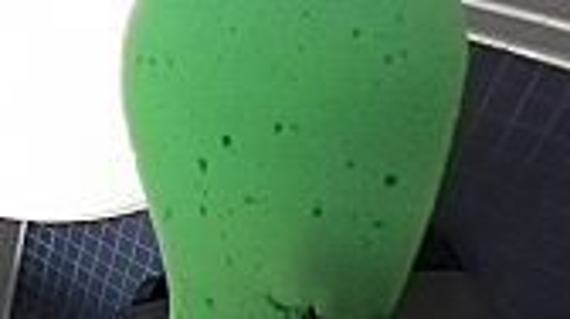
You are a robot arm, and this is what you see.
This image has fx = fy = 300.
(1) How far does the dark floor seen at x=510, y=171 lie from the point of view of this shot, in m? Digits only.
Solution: 0.52
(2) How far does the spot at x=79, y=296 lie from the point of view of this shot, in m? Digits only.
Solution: 0.86
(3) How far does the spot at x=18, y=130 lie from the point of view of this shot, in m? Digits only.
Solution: 0.17
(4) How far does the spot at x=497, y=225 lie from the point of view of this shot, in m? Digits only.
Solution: 0.54
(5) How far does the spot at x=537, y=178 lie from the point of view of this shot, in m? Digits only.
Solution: 0.53
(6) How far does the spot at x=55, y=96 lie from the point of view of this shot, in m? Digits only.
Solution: 0.16
